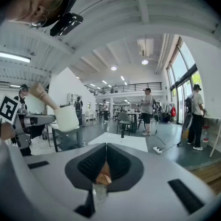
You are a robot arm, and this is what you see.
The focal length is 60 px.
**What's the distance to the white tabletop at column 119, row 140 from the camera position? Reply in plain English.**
Along the camera's viewing axis, the white tabletop at column 119, row 140 is 2.6 ft out.

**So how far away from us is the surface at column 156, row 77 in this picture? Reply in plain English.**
In camera coordinates, the surface at column 156, row 77 has a depth of 18.7 ft.

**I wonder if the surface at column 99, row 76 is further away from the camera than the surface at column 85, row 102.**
Yes.

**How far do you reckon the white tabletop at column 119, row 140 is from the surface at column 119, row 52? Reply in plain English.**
Going straight from the white tabletop at column 119, row 140 to the surface at column 119, row 52 covers 23.8 ft.

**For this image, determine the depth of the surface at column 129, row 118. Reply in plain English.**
From where the picture was taken, the surface at column 129, row 118 is about 6.6 ft away.

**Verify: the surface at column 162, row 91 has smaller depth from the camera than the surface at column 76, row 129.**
No.

